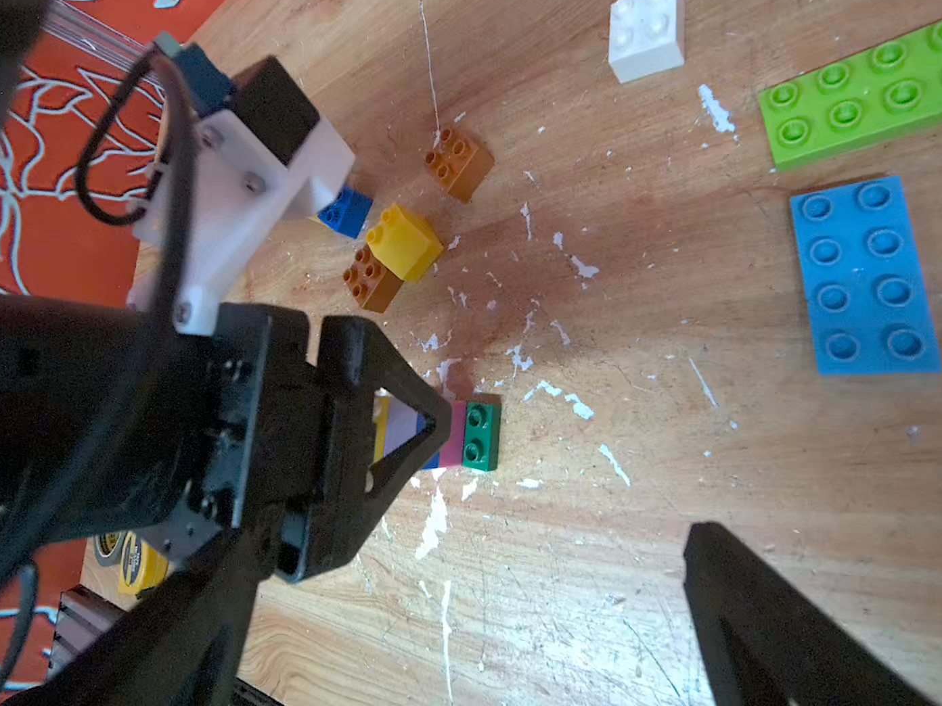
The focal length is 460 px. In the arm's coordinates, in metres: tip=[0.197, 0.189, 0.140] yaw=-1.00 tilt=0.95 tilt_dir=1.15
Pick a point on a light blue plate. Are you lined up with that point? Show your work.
Light blue plate: at (863, 278)
Spot straight below the gripper: (655, 492)
Offset right in the picture ≈ 0.081 m
Offset up in the picture ≈ 0.071 m
Picture right, in the arm's axes = (cos(yaw), sin(yaw)) = (cos(-1.00), sin(-1.00)) = (0.540, -0.841)
Picture up, in the arm's axes = (-sin(yaw), cos(yaw)) = (0.841, 0.540)
Move = offset right × picture right + offset up × picture up = 0.081 × (0.540, -0.841) + 0.071 × (0.841, 0.540) = (0.103, -0.030) m
Goal = tip + move = (0.197, 0.189) + (0.103, -0.030) = (0.300, 0.159) m
Distance to move = √(0.103² + (-0.030)²) = 0.107 m
Lined up (within 0.02 m)? 0.107 ≥ 0.02, so no
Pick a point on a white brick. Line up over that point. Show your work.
White brick: at (645, 32)
Spot straight below the gripper: (655, 492)
Offset right in the picture ≈ 0.023 m, after correcting for the viewing angle (in raw pixels, the point is left of the landing spot)
Offset up in the picture ≈ 0.195 m
Picture right, in the arm's axes = (cos(yaw), sin(yaw)) = (cos(-1.00), sin(-1.00)) = (0.540, -0.841)
Picture up, in the arm's axes = (-sin(yaw), cos(yaw)) = (0.841, 0.540)
Move = offset right × picture right + offset up × picture up = 0.023 × (0.540, -0.841) + 0.195 × (0.841, 0.540) = (0.176, 0.086) m
Goal = tip + move = (0.197, 0.189) + (0.176, 0.086) = (0.373, 0.275) m
Distance to move = √(0.176² + 0.086²) = 0.196 m
Lined up to begin with (within 0.02 m)? 0.196 ≥ 0.02, so no
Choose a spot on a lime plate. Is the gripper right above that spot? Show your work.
Lime plate: at (880, 88)
Spot straight below the gripper: (655, 492)
Offset right in the picture ≈ 0.098 m
Offset up in the picture ≈ 0.137 m
Picture right, in the arm's axes = (cos(yaw), sin(yaw)) = (cos(-1.00), sin(-1.00)) = (0.540, -0.841)
Picture up, in the arm's axes = (-sin(yaw), cos(yaw)) = (0.841, 0.540)
Move = offset right × picture right + offset up × picture up = 0.098 × (0.540, -0.841) + 0.137 × (0.841, 0.540) = (0.168, -0.008) m
Goal = tip + move = (0.197, 0.189) + (0.168, -0.008) = (0.365, 0.181) m
Distance to move = √(0.168² + (-0.008)²) = 0.168 m
Lined up (within 0.02 m)? 0.168 ≥ 0.02, so no
